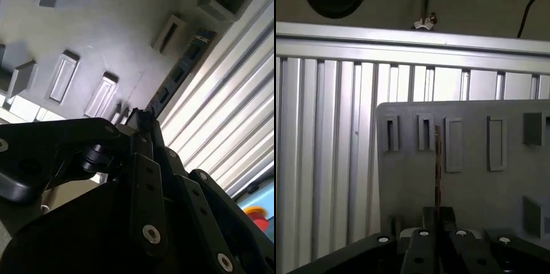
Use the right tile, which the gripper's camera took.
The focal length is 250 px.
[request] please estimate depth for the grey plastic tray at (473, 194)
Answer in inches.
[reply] About 11in.
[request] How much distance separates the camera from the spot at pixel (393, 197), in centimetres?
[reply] 27cm, roughly.
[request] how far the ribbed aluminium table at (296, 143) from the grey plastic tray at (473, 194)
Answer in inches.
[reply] Roughly 8in in a straight line.
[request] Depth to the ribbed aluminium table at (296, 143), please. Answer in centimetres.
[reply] The depth is 27cm.
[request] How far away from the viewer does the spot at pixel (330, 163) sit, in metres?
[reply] Close to 0.28m.
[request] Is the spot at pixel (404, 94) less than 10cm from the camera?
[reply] no
